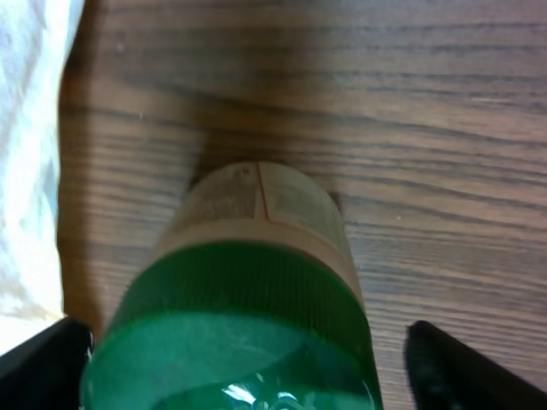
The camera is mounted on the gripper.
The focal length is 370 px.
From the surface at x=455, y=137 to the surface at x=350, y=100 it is 4.0 centimetres.
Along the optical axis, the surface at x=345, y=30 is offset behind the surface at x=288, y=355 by 5.7 centimetres.
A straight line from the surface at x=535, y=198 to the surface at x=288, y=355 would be 12.8 centimetres long.
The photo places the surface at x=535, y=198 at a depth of 14.4 centimetres.
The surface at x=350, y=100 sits 13.1 centimetres from the camera.
